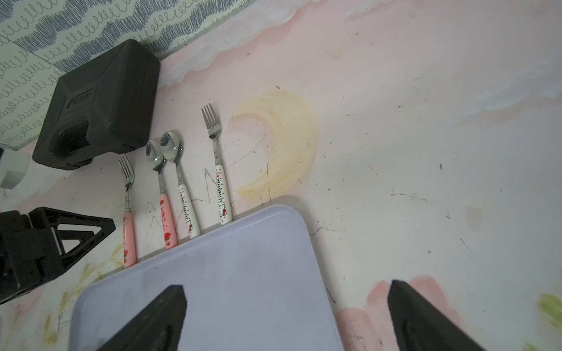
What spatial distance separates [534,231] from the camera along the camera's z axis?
18.0 cm

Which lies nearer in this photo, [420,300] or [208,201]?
[420,300]

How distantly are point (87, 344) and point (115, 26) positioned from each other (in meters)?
0.496

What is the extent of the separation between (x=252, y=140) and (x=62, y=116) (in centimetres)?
38.0

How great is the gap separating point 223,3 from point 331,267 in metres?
0.478

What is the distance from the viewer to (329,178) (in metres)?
0.258

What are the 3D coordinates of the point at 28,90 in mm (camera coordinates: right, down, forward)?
(-543, -171, 481)

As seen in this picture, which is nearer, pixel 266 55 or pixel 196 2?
pixel 266 55

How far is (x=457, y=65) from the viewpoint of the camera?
0.781 ft

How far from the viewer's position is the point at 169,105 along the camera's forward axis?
1.361ft

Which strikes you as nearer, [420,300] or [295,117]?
[420,300]

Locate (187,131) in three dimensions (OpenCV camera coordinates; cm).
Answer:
(-15.7, -6.9, 37.4)

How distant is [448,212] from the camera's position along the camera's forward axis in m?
0.205

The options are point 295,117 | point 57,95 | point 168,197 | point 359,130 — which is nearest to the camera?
point 359,130

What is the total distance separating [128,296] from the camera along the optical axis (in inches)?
12.67

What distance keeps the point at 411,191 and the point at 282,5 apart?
0.350 metres

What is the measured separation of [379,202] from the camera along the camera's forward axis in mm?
230

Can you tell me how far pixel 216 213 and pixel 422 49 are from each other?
1.050 ft

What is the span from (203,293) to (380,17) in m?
0.406

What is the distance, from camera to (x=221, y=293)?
26.9 cm

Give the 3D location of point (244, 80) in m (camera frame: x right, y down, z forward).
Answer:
(-0.059, -0.143, 0.357)

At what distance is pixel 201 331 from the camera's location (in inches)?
10.44

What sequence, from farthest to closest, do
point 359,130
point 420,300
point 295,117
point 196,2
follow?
point 196,2
point 295,117
point 359,130
point 420,300
